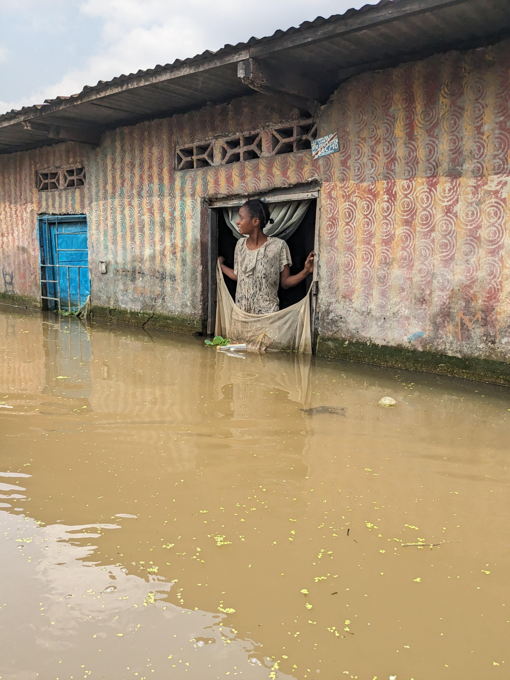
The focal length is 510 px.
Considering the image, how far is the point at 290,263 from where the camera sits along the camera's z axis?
259 inches

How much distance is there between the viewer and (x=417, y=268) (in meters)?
5.25

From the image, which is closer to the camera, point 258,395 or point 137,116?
point 258,395

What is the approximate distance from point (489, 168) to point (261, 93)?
9.65 ft

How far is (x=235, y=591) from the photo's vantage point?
1794 mm

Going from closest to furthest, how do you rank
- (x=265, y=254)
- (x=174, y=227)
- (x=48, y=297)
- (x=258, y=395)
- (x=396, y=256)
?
(x=258, y=395) → (x=396, y=256) → (x=265, y=254) → (x=174, y=227) → (x=48, y=297)

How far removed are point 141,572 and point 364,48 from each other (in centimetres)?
510

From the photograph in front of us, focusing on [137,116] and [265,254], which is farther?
[137,116]

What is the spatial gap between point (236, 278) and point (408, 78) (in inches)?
124

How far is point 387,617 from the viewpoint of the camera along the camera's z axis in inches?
66.2

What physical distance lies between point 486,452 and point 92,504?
2308 mm

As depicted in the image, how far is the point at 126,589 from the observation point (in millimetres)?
1784

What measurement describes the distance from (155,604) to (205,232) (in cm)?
620

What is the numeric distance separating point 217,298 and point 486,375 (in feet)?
12.4

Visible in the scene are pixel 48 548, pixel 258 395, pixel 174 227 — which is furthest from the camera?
pixel 174 227

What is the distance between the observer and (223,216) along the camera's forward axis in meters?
7.50

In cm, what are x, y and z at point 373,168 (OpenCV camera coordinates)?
(126, -184, 549)

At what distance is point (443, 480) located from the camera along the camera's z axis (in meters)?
2.72

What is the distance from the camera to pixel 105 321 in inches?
357

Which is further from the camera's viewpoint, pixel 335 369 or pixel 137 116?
pixel 137 116

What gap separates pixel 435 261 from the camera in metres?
5.11

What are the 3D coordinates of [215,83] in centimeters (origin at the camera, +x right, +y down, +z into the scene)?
(-48, -312, 626)

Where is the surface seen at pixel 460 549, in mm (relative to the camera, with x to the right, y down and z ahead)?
(841, 854, 2098)
